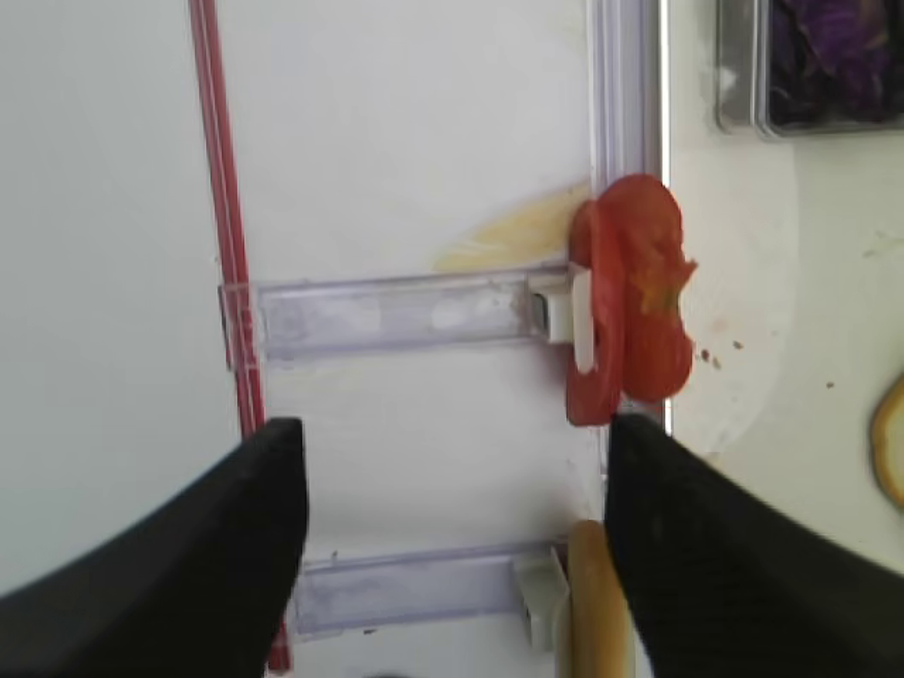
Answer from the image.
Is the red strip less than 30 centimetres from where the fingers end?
yes
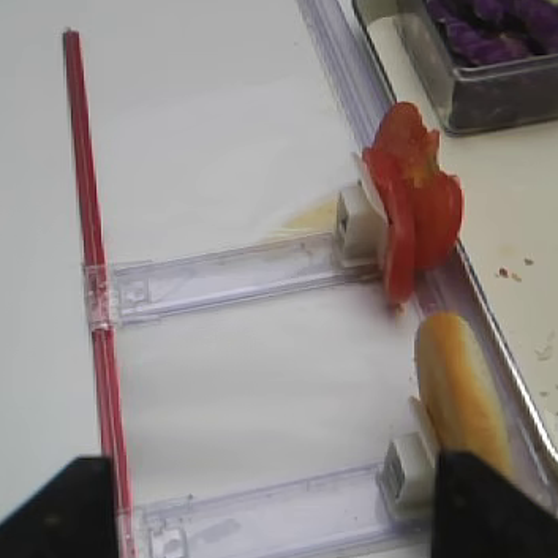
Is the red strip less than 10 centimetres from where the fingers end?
no
